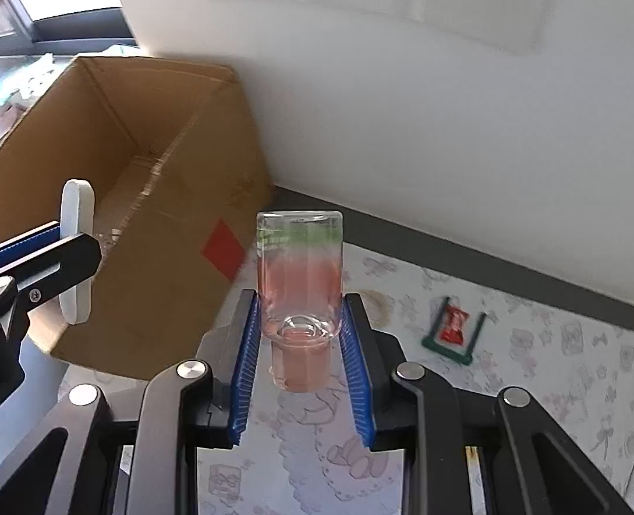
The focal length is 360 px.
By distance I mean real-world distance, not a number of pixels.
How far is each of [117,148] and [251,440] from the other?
425mm

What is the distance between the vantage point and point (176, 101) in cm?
35.4

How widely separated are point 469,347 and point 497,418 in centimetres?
32.5

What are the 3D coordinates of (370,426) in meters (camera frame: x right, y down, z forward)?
(0.012, 0.038, 0.072)

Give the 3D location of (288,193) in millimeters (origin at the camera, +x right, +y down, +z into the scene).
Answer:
(-37, -82, 454)

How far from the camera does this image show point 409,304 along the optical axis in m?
0.397

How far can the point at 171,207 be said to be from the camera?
0.259m

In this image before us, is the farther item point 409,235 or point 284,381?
point 409,235

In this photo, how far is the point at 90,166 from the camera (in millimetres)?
411

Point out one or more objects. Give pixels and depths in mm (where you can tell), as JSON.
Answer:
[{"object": "pink bottle", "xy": [299, 288], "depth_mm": 114}, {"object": "bench", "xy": [586, 367]}]

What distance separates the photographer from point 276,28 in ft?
0.786

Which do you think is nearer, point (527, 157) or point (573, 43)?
point (573, 43)

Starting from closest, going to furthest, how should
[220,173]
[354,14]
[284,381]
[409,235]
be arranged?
[284,381]
[354,14]
[220,173]
[409,235]

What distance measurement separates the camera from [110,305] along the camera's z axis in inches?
9.03

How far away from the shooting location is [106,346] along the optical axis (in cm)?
23.6

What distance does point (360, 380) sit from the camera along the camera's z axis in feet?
0.280

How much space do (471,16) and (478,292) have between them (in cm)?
29.7

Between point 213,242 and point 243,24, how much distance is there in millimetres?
203
